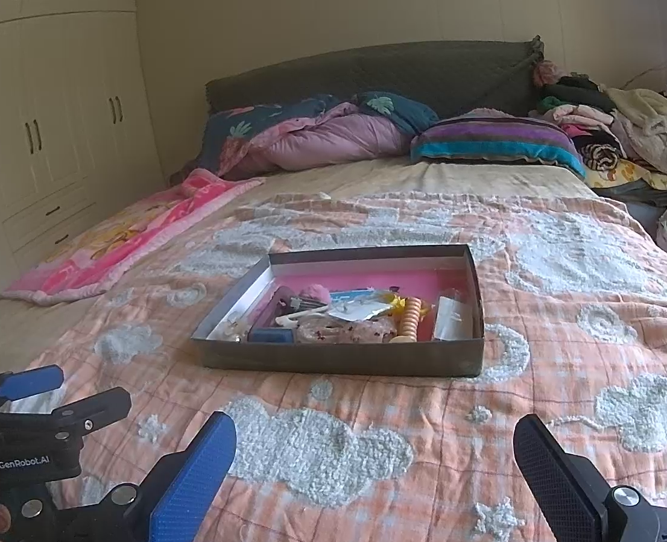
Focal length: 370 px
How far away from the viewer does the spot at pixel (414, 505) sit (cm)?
21.2 centimetres.
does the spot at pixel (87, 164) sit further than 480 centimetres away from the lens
No.
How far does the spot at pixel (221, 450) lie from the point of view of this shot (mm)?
102 millimetres.
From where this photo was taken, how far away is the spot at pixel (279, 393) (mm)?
336 millimetres.
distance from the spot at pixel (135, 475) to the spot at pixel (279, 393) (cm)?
16.6 centimetres.
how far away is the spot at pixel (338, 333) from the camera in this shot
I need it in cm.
35.3 centimetres.
